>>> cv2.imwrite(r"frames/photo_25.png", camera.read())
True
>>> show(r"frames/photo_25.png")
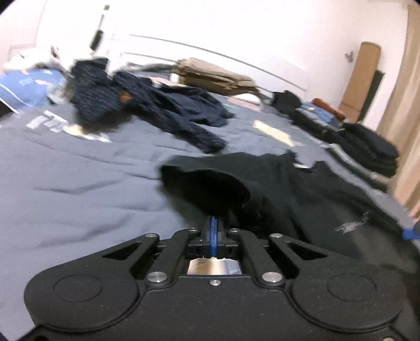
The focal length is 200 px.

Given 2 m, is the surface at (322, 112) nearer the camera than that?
yes

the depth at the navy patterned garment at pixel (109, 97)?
0.356 m

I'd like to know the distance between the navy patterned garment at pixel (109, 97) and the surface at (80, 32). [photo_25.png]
1.658 m

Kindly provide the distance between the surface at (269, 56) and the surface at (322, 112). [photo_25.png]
0.824 m

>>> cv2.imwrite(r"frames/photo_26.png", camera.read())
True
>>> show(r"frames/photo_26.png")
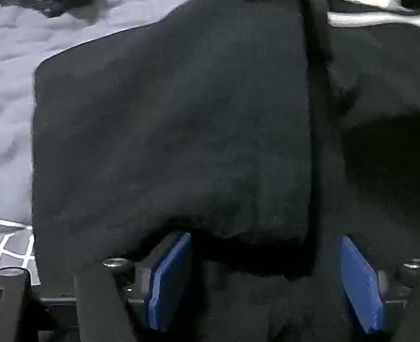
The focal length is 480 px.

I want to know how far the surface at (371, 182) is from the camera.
0.226 m

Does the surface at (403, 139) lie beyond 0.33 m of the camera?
no

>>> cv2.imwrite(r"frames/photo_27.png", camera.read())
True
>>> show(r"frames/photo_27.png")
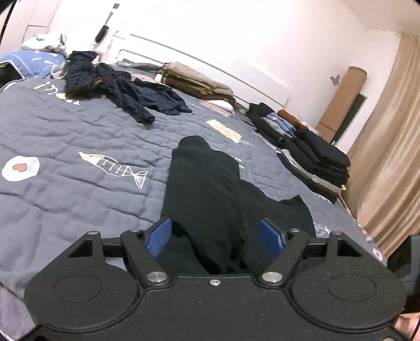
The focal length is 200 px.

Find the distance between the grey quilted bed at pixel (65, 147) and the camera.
0.289 m

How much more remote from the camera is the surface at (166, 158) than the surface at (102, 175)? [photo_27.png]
0.161 m

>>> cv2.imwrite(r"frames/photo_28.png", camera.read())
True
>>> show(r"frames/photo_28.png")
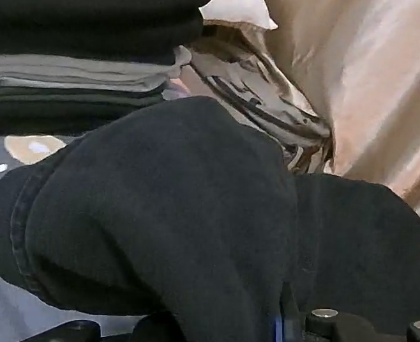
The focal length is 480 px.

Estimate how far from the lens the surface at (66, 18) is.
0.354 m

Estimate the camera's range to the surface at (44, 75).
0.378 m

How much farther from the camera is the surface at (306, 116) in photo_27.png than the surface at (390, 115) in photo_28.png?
0.995 m

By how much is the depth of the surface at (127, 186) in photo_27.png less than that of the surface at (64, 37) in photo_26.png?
0.061 m

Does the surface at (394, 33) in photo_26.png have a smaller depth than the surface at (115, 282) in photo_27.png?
no

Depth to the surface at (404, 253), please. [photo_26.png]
0.193 m

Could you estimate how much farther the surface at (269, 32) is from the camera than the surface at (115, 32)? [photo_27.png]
0.209 m

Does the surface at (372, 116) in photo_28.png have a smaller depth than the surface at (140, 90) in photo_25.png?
no

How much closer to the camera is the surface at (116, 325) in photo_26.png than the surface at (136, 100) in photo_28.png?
0.381 m

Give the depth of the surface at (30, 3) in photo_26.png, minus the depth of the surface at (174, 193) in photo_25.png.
0.140 m

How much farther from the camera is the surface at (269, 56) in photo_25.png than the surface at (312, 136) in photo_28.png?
0.340 m

